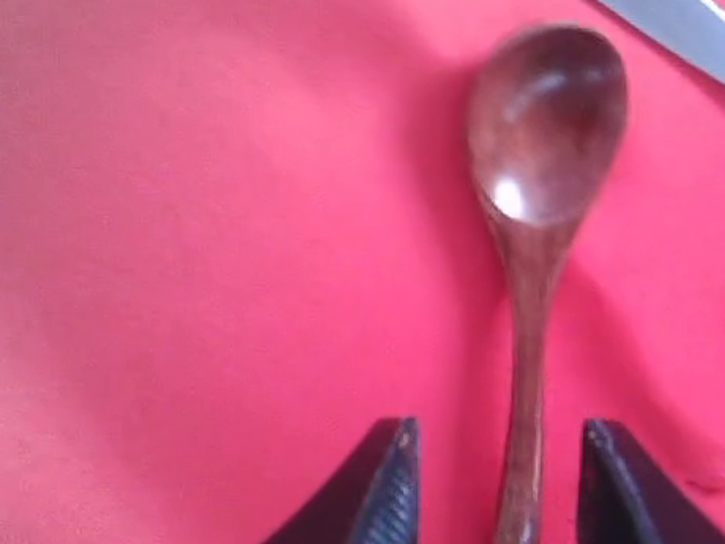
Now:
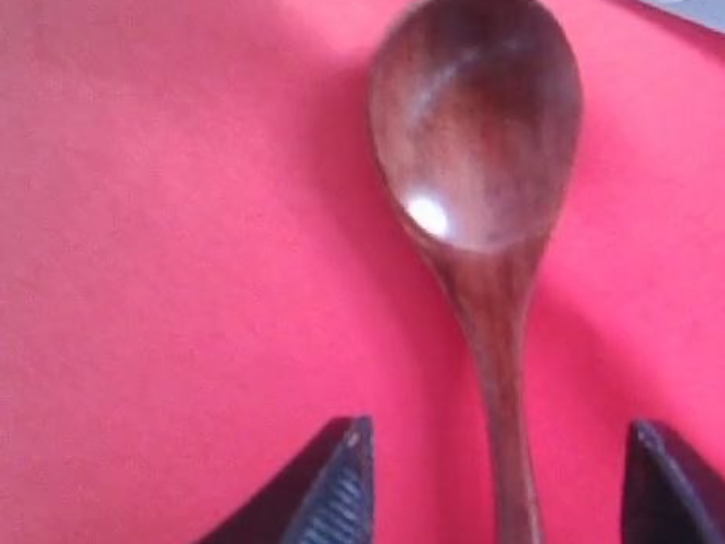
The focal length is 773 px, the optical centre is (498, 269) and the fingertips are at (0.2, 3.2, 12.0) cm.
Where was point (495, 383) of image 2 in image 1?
[527, 328]
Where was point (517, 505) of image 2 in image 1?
[528, 424]
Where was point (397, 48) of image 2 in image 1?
[503, 64]
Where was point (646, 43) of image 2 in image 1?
[669, 83]
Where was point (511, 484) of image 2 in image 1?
[526, 408]
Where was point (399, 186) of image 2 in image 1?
[480, 168]
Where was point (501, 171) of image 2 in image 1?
[556, 166]
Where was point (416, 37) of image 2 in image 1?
[520, 58]
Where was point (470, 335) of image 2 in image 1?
[514, 288]
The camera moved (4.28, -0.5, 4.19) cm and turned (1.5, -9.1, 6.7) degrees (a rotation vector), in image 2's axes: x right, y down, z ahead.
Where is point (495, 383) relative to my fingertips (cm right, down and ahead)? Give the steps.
Same point in image 1: (527, 328)
Lens distortion: small
Corrected for the turn = (527, 328) rotated by (-1.5, 9.1, -6.7) degrees = (660, 339)
Disparity in x = 660 − 495 = 165 px
Pixels from centre = 660 − 498 = 162 px
Depth = (focal length × move right − pixels from centre × move ahead) ÷ disparity = (773 × 4.28 − 162 × 4.19) ÷ 165 = (3308.44 − 678.78) ÷ 165 = 2629.66 ÷ 165 = 15.9 cm
Right of the camera = (x − centre x) × depth ÷ focal length = (495 − 498) × 15.9 ÷ 773 = -0.1 cm
Down from the camera = (y − centre y) × depth ÷ focal length = (383 − 269) × 15.9 ÷ 773 = 2.3 cm
Offset = (right, down, depth) − fingertips = (-0.1, 2.3, 15.9) − (0.2, 3.2, 12.0) = (-0.3, -0.9, 3.9) cm
Between the fingers? no
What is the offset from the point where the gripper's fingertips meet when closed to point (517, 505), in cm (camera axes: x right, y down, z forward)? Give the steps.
Same point in image 1: (528, 424)
Lens distortion: small
Corrected for the turn = (528, 424) rotated by (-1.5, 9.1, -6.7) degrees = (673, 437)
Disparity in x = 673 − 517 = 156 px
Pixels from centre = 673 − 498 = 175 px
Depth = (focal length × move right − pixels from centre × move ahead) ÷ disparity = (773 × 4.28 − 175 × 4.19) ÷ 156 = (3308.44 − 733.25) ÷ 156 = 2575.19 ÷ 156 = 16.5 cm
Right of the camera = (x − centre x) × depth ÷ focal length = (517 − 498) × 16.5 ÷ 773 = 0.4 cm
Down from the camera = (y − centre y) × depth ÷ focal length = (505 − 269) × 16.5 ÷ 773 = 5.0 cm
Offset = (right, down, depth) − fingertips = (0.4, 5.0, 16.5) − (0.2, 3.2, 12.0) = (0.2, 1.8, 4.5) cm
Between the fingers? no
